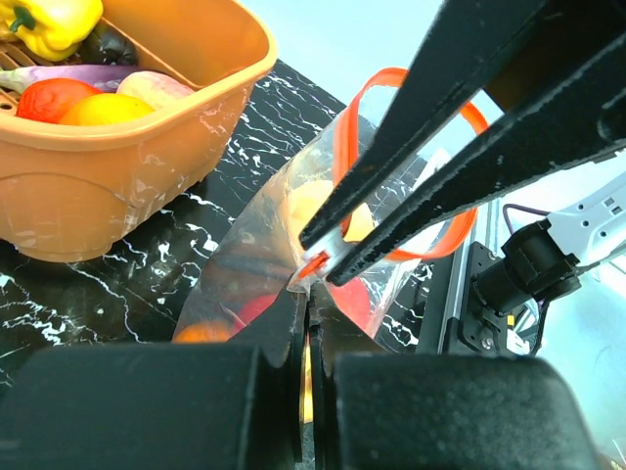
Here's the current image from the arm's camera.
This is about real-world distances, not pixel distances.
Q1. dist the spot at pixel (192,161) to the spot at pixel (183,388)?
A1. ~32.7 cm

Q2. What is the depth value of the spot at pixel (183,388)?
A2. ~3.8 cm

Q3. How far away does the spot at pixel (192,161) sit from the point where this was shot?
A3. ~33.9 cm

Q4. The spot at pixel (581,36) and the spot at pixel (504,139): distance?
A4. ~3.6 cm

